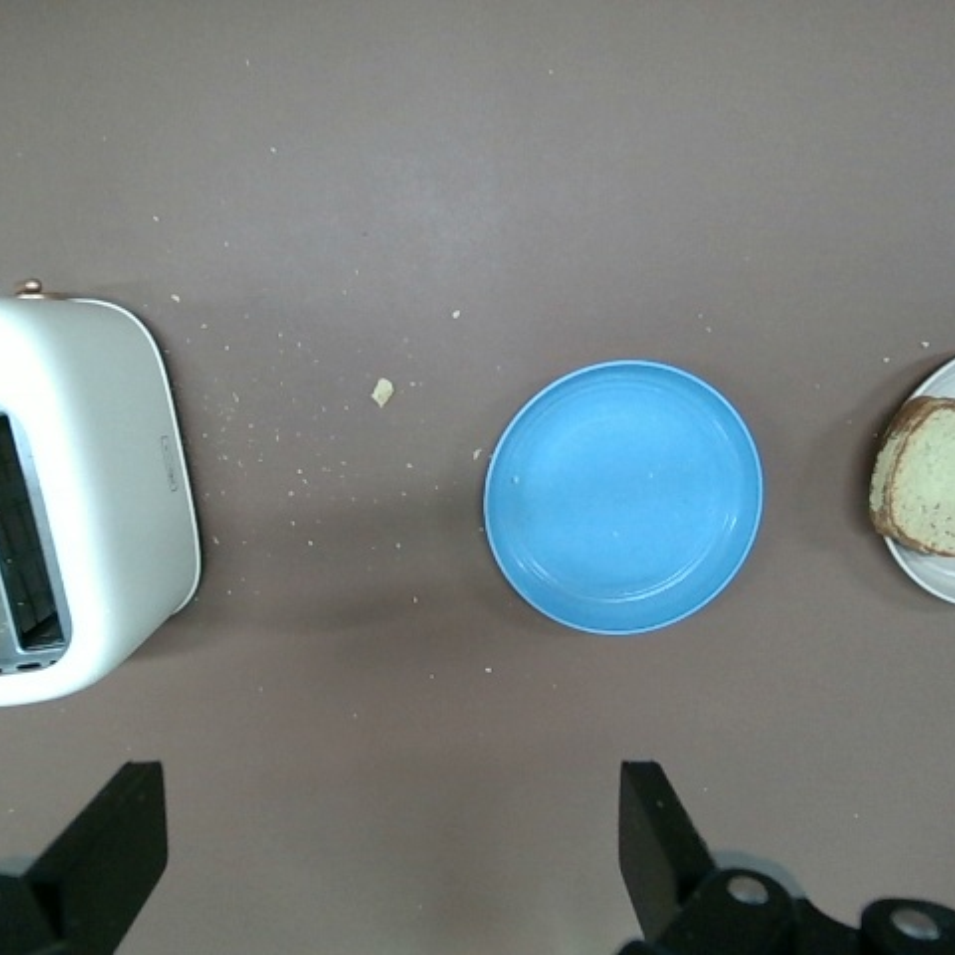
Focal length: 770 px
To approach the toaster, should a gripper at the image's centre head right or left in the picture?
left
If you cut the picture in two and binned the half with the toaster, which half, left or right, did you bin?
left
